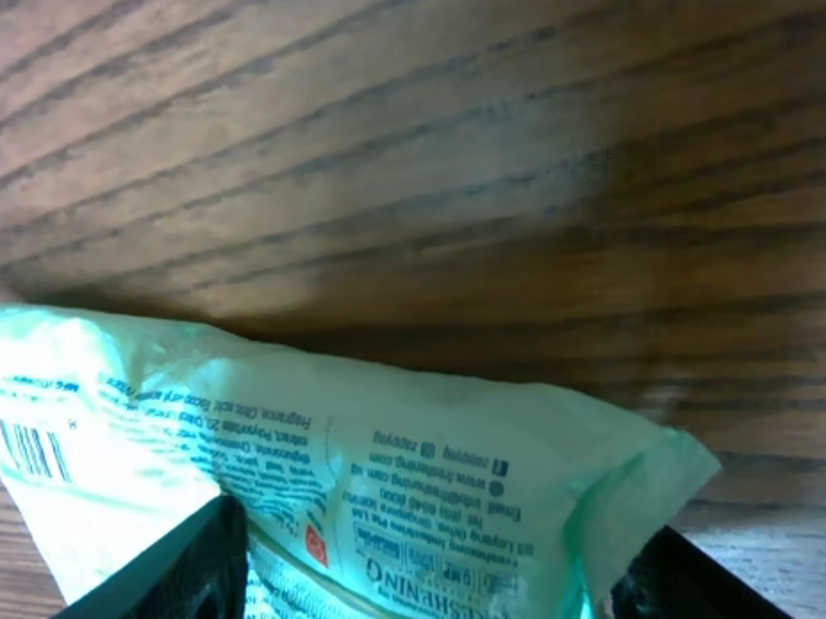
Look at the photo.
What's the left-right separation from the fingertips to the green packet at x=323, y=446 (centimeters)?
From here, 1.7 centimeters to the left.
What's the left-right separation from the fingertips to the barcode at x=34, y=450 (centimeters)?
From here, 8.2 centimeters to the left.
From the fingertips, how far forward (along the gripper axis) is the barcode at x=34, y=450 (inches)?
About 0.9 inches along the axis.
